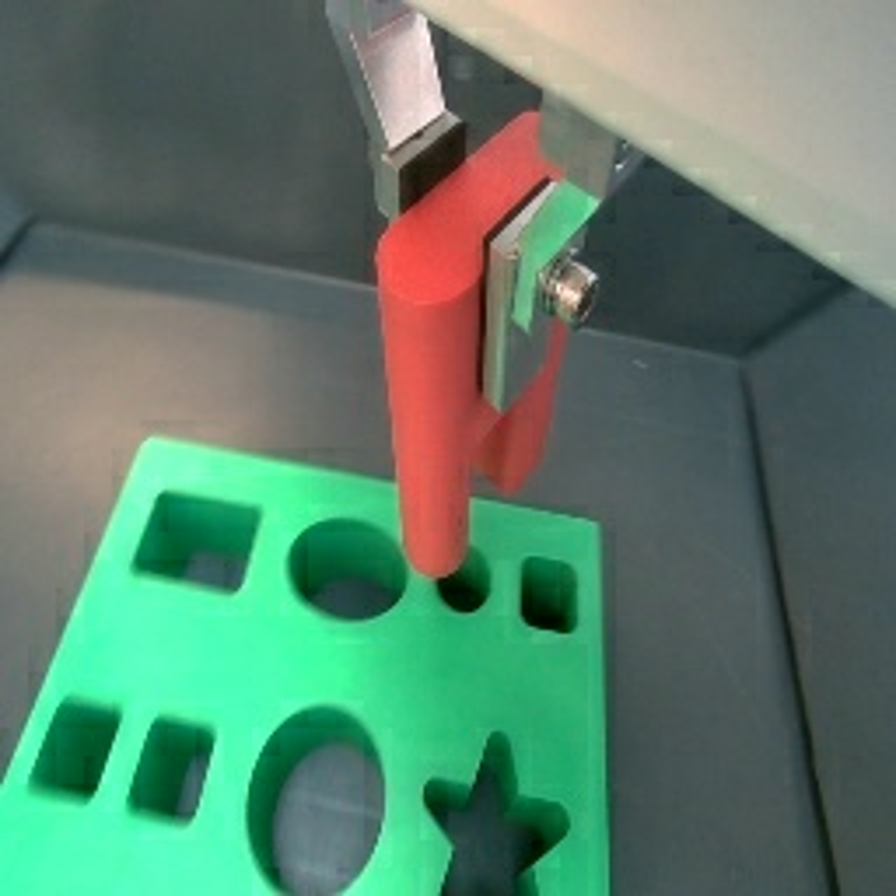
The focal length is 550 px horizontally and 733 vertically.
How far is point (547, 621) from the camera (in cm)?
29.2
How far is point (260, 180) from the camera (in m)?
0.37
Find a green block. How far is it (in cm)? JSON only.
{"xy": [208, 631], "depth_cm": 23.6}
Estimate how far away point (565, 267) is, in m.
0.11
